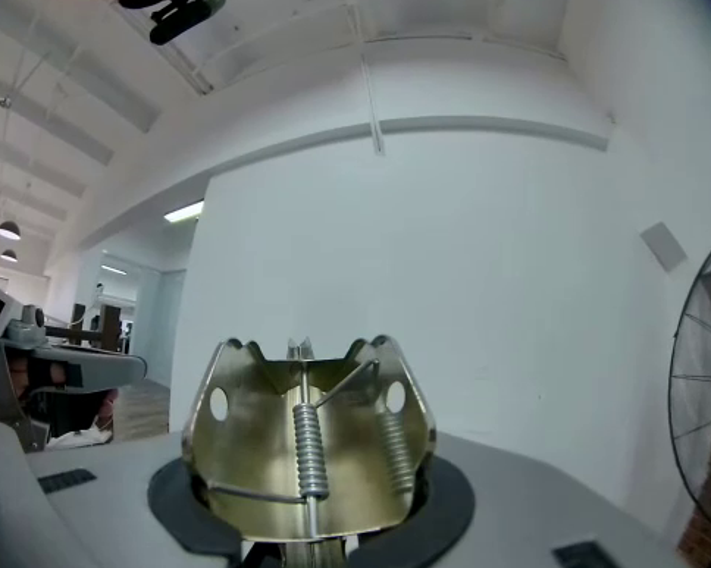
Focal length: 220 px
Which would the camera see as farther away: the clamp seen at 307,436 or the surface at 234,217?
The surface at 234,217.

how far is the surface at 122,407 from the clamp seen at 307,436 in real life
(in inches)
~154.5 inches.

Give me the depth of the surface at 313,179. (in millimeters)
~980 millimeters.

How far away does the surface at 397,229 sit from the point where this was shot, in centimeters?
~82.8 centimeters.

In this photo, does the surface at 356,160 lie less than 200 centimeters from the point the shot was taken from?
Yes.

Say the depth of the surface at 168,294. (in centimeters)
~378.6 centimeters.

